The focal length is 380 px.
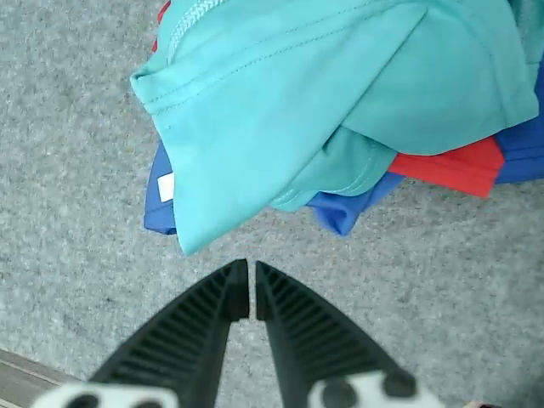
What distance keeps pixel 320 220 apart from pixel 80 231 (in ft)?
0.63

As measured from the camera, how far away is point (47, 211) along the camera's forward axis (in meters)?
0.31

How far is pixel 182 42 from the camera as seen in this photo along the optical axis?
0.18 metres

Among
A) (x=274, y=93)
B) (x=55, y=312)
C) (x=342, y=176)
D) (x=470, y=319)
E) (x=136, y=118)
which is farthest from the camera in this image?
(x=55, y=312)

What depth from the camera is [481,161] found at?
0.22 m

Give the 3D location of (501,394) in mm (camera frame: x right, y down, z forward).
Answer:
(148, 122, 245)

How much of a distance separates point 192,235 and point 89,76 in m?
0.17

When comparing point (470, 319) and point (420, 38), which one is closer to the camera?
point (420, 38)

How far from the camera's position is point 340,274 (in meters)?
0.26

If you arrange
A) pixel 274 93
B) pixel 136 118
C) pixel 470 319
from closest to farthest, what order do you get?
pixel 274 93, pixel 470 319, pixel 136 118

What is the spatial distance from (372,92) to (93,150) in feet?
0.70

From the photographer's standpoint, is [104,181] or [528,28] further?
[104,181]

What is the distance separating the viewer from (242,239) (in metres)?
0.27

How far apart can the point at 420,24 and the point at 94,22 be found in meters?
0.23

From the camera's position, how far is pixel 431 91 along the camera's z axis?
18.3cm

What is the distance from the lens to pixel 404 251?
25.0cm

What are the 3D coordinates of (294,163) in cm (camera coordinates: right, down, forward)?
(1.1, -1.9, 17.8)

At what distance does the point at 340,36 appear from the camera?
0.555 feet

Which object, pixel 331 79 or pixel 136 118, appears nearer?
pixel 331 79

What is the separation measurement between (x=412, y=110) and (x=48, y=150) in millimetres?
268

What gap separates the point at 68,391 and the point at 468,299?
239 millimetres

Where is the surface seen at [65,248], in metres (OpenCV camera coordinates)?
(-0.164, 0.035, 0.308)

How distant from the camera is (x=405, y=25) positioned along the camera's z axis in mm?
178
